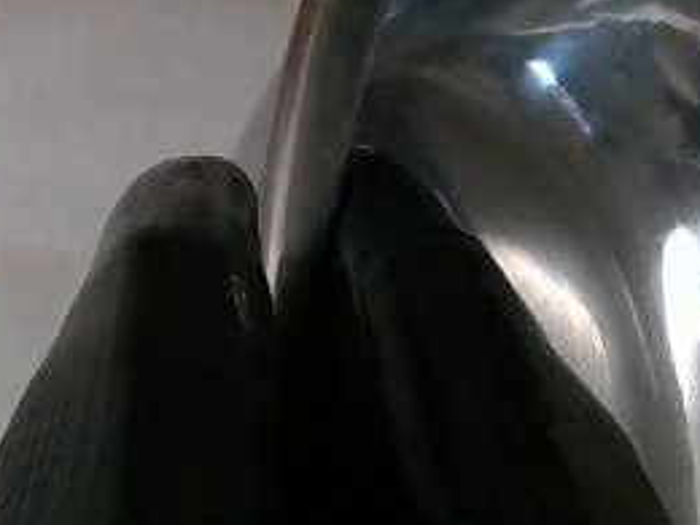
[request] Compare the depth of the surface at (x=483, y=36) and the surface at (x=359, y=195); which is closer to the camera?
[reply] The surface at (x=359, y=195).
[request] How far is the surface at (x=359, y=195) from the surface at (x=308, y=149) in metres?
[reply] Roughly 0.005 metres.
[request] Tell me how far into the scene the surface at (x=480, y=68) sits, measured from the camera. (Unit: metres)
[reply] Roughly 0.174 metres.
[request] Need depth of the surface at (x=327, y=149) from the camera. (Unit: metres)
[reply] Roughly 0.085 metres.
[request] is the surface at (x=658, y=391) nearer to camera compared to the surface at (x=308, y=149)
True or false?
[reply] False.
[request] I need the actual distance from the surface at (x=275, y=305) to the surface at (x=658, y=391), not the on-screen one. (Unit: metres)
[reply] Roughly 0.138 metres.
